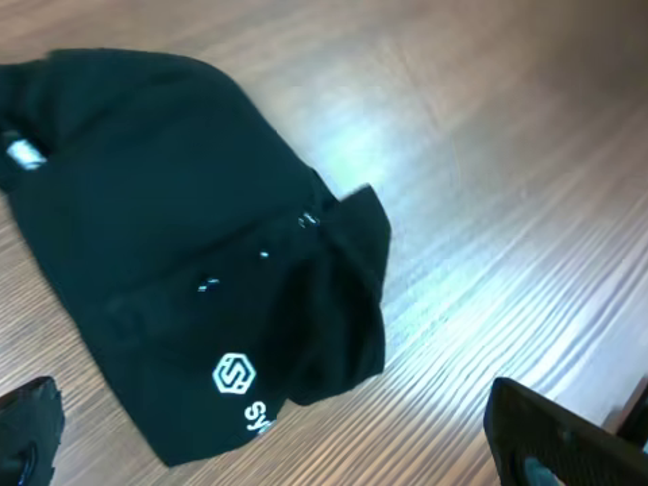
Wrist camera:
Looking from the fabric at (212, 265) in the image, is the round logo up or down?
Down
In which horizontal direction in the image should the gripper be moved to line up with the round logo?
Left
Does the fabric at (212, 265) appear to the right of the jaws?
No
